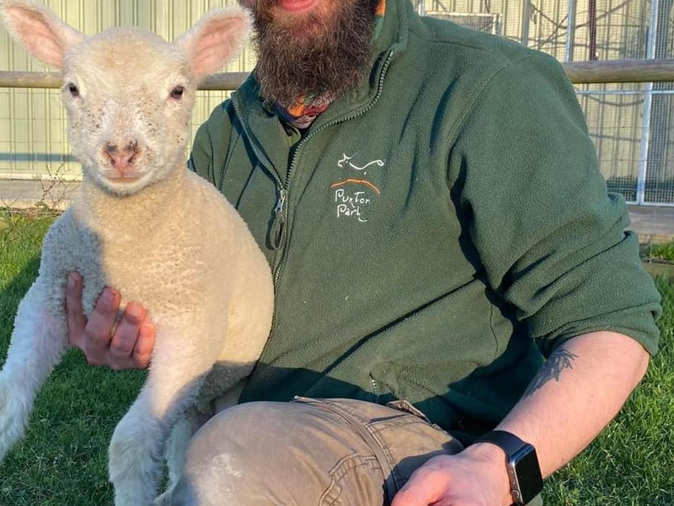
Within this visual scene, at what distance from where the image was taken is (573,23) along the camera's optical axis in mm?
9722

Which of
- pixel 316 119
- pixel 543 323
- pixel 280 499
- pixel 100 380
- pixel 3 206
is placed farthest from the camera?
pixel 3 206

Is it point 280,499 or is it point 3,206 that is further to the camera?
point 3,206

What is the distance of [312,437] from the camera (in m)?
1.66

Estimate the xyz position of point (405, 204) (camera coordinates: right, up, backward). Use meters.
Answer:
(0.17, 0.12, -2.02)

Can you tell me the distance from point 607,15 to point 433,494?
9328 mm

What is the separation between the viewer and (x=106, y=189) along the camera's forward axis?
2.14m

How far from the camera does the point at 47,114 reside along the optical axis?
11036mm

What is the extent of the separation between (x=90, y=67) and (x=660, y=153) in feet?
27.1

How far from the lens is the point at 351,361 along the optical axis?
2011mm

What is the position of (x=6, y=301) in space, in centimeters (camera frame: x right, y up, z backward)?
(-207, -30, -497)

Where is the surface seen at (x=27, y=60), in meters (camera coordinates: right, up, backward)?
(-4.17, 2.60, -10.75)

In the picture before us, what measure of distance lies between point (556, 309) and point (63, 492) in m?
2.02

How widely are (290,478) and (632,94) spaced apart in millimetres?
8375

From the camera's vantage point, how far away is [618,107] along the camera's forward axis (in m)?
9.41

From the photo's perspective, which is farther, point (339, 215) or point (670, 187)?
point (670, 187)

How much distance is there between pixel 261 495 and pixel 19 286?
167 inches

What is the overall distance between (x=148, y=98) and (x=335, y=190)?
533 millimetres

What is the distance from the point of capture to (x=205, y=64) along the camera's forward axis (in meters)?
2.39

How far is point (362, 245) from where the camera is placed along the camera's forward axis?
2065 mm

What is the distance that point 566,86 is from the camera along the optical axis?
2.07 metres

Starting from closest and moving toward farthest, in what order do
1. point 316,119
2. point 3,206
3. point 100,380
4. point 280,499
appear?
1. point 280,499
2. point 316,119
3. point 100,380
4. point 3,206

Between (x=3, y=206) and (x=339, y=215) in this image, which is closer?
(x=339, y=215)
